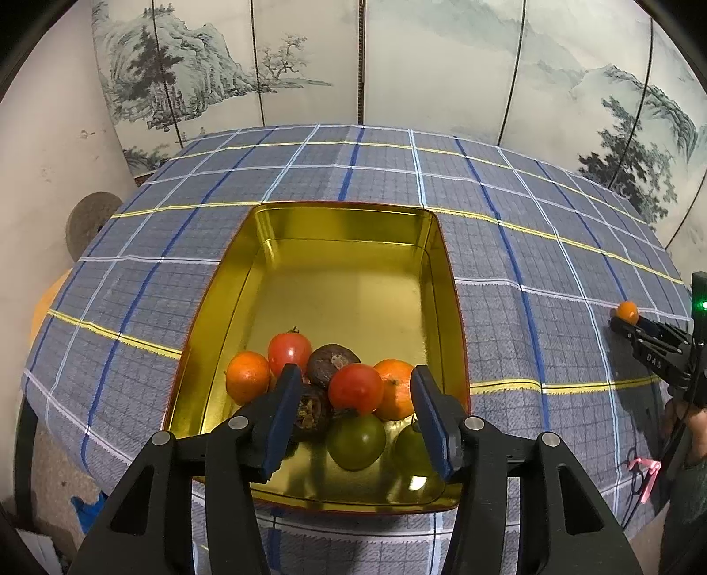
The camera is separated from the tin at (438, 283) by twenty-two centimetres.
As for pixel (291, 92) and pixel (503, 269), the farther away is pixel (291, 92).
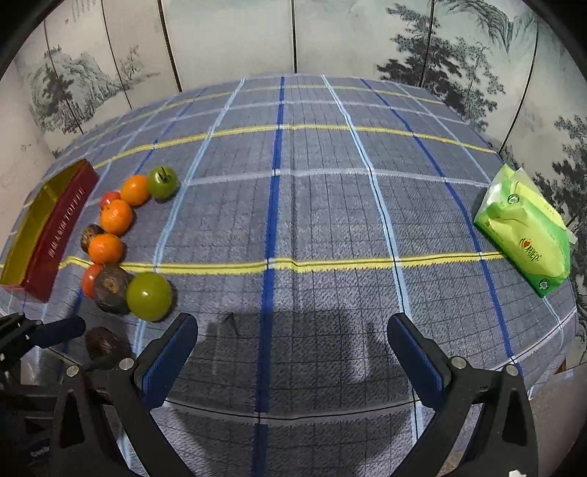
The camera is separated from pixel (261, 278) by sixteen centimetres.
As for pixel (123, 129) and pixel (265, 377), the farther away is pixel (123, 129).
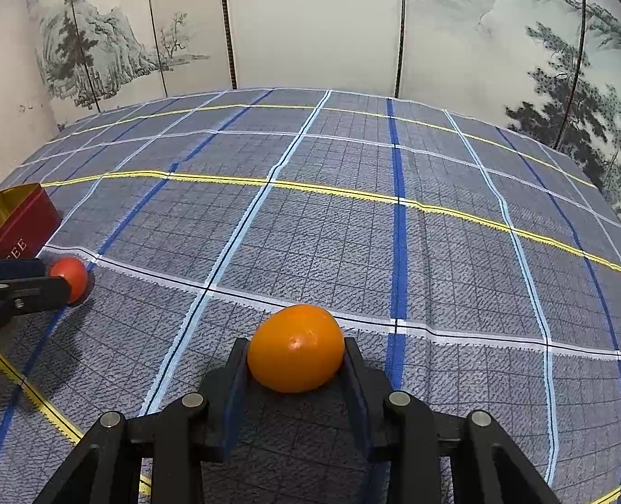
The camera is separated from pixel (198, 456) by six centimetres.
As for the blue-grey checked cloth at (341, 237) and the orange fruit at (295, 348), the farther away is the blue-grey checked cloth.
